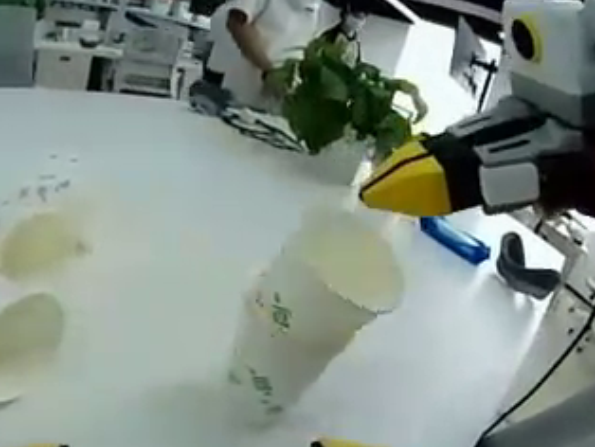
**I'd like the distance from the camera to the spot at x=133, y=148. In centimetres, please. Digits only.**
65.4

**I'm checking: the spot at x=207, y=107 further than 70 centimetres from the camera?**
Yes.

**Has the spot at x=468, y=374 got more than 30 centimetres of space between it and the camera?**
Yes.

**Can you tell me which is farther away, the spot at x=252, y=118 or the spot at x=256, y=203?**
spot at x=252, y=118

